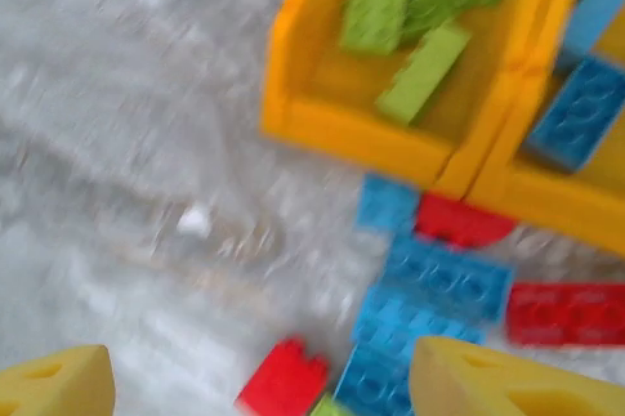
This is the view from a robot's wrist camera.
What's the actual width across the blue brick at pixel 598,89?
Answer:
3.2 cm.
